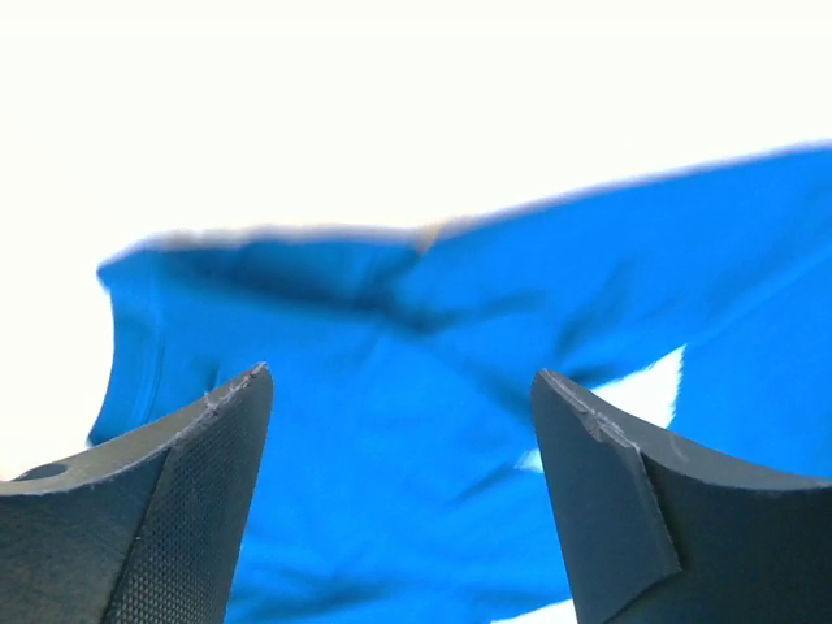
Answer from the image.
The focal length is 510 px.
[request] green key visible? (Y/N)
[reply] N
[request] Which side of the fingers is the blue t-shirt at (391, 338) on, and how far over? Round it. Answer in a sentence.
[reply] Laterally, the blue t-shirt at (391, 338) lies away from the gripper tips by 0.01 metres to the left.
